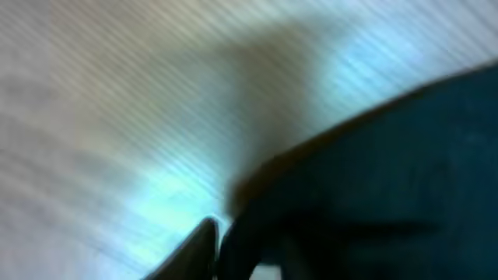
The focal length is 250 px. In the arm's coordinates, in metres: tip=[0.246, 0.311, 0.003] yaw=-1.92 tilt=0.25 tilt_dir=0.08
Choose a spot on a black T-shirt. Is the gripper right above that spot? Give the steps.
Black T-shirt: pixel (373, 194)
Going straight down, the gripper lands at: (247, 224)
Offset right in the image ≈ 0.047 m
Offset up in the image ≈ 0.015 m
Image right, in the arm's axes = (cos(yaw), sin(yaw)) = (cos(-1.92), sin(-1.92)) = (-0.342, -0.940)
Image up, in the arm's axes = (-sin(yaw), cos(yaw)) = (0.940, -0.342)
Move = offset right · image right + offset up · image up = 0.047 · (-0.342, -0.940) + 0.015 · (0.940, -0.342) = (-0.002, -0.049) m
Target = tip + move = (0.246, 0.311) + (-0.002, -0.049) = (0.244, 0.262) m
Length of the move = √((-0.002)² + (-0.049)²) = 0.049 m
Lined up (within 0.02 m)? 0.049 ≥ 0.02, so no
